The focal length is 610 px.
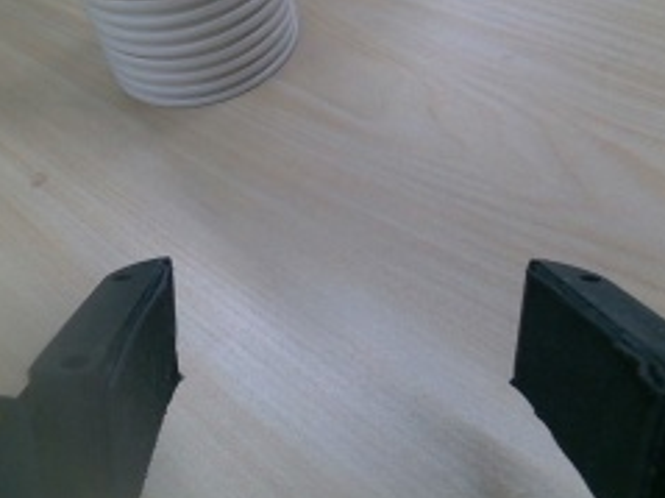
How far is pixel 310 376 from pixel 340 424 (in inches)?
0.55

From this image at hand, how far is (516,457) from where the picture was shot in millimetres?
130

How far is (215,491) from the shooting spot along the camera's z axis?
131 mm

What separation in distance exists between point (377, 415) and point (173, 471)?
0.158ft

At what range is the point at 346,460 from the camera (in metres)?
0.133

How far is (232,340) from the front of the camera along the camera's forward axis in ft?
0.503

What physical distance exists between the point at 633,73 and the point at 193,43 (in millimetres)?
138

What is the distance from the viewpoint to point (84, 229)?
18.1cm

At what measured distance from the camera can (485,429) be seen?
13.4 centimetres

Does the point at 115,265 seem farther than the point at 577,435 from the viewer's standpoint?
Yes

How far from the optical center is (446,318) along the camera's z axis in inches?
5.94

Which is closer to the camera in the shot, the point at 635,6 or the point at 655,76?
the point at 655,76

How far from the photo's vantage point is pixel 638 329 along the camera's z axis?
0.253 ft

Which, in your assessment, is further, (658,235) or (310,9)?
(310,9)

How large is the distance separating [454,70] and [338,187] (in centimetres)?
6.2

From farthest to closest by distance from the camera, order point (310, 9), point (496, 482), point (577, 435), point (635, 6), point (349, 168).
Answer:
point (310, 9) → point (635, 6) → point (349, 168) → point (496, 482) → point (577, 435)

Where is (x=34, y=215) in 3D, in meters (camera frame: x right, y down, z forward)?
(-0.095, -0.011, 0.187)

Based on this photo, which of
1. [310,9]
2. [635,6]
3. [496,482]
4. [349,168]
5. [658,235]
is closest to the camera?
[496,482]

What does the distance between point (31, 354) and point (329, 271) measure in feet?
0.273

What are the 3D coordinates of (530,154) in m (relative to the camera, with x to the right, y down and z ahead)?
(0.057, -0.027, 0.179)

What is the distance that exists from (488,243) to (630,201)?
0.130 ft

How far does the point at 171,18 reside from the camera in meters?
0.183

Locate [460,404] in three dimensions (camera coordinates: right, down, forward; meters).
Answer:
(0.029, 0.035, 0.138)
